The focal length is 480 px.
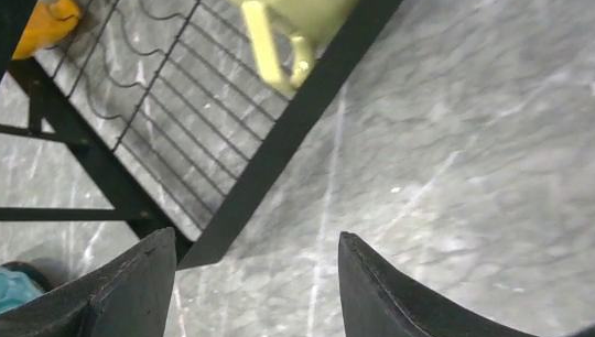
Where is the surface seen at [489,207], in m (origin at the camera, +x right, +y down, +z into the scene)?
(0.119, 0.024, 0.302)

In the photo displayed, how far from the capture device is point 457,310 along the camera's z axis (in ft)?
0.28

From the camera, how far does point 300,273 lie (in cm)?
36.0

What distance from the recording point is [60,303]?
0.08 metres

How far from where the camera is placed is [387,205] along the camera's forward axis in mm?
332

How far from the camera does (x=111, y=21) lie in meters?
0.47

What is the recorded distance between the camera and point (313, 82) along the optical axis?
0.984 ft

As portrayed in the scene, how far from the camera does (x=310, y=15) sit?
0.28 metres

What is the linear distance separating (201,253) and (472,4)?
24.8 cm

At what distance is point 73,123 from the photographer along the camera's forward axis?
1.392 feet

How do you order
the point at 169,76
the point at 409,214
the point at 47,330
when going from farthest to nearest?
the point at 169,76, the point at 409,214, the point at 47,330

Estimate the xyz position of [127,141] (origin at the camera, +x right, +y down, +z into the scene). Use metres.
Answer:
(-0.166, -0.026, 0.457)

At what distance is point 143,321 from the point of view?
11.1 cm

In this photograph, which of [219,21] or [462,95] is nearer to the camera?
[462,95]

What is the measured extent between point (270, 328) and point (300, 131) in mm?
156

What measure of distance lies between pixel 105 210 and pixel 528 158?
0.923ft

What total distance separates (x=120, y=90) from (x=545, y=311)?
1.320ft

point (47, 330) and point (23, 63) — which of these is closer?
point (47, 330)

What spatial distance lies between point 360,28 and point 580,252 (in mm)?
182

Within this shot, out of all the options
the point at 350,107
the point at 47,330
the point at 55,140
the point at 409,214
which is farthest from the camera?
the point at 55,140

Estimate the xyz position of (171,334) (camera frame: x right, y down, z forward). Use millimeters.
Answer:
(-113, 147, 415)

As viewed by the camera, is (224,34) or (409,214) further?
(224,34)

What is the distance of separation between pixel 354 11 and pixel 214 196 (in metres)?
0.20
